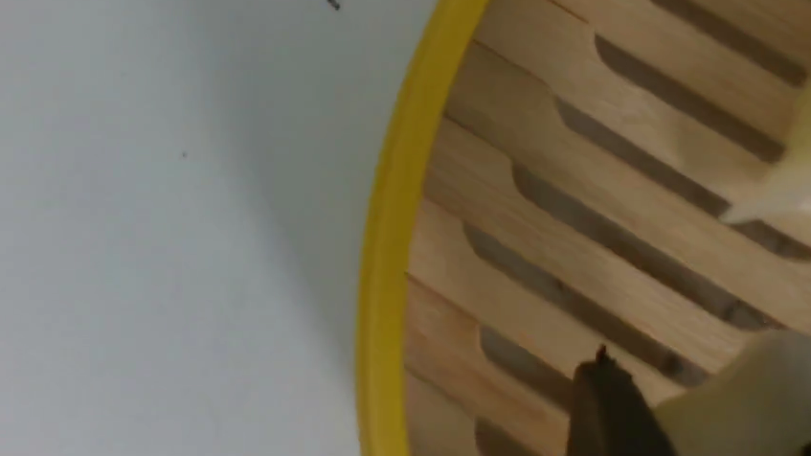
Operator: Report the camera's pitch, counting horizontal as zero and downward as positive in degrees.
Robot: 87
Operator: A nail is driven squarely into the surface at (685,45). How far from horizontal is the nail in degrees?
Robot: 88
